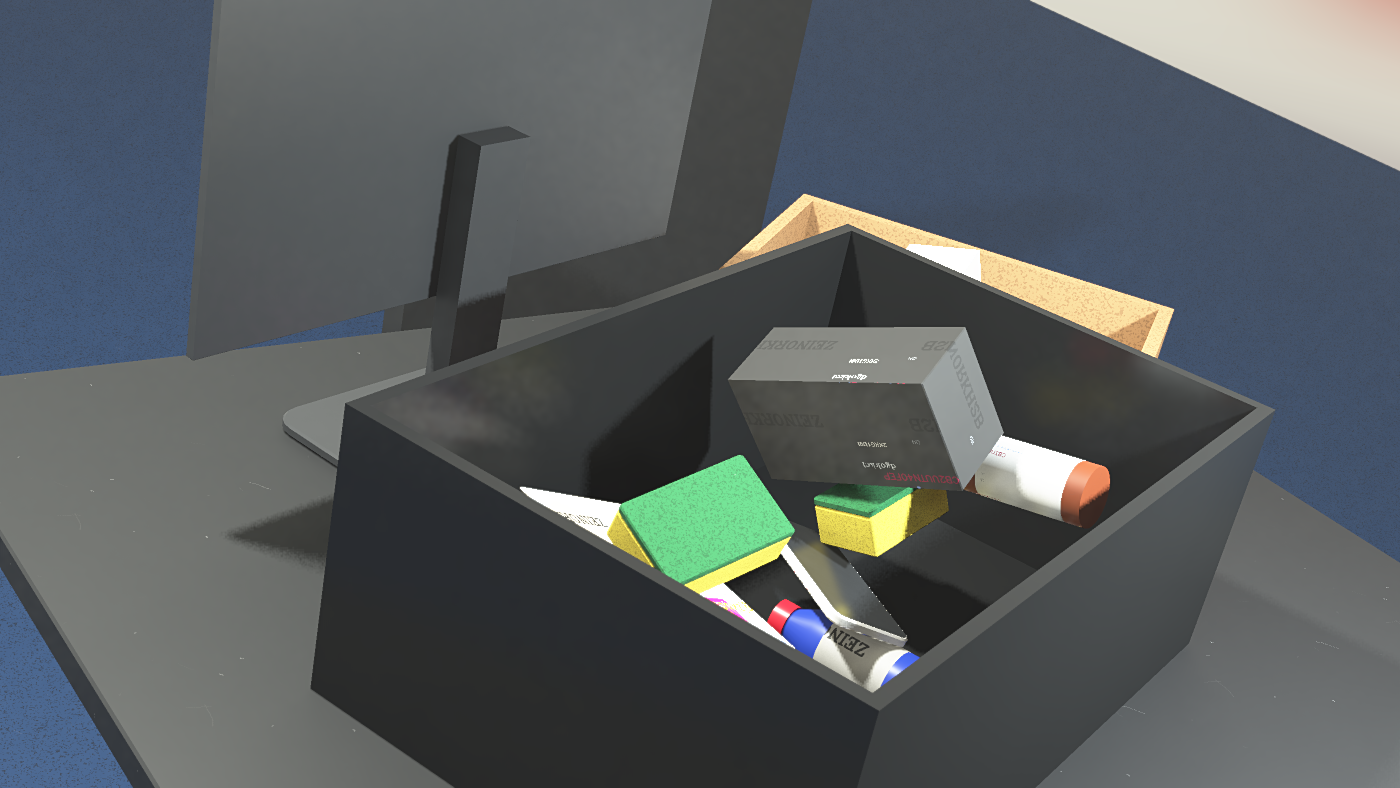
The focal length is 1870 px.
With the monitor @ (425, 162) set to zero depth, the point at (1021, 294) sits at 0.5 m.
Depth-wise, of the bottle @ (1043, 482) and the point at (1307, 446), the nearer is the bottle @ (1043, 482).
Of the two, the box @ (868, 406) and the point at (1208, 363), the one nearest the camera is the box @ (868, 406).
